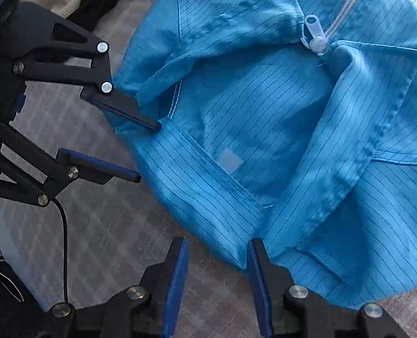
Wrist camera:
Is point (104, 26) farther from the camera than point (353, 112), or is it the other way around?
Point (104, 26)
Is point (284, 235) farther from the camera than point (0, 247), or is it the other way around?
Point (0, 247)
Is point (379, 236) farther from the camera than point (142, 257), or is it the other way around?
Point (142, 257)
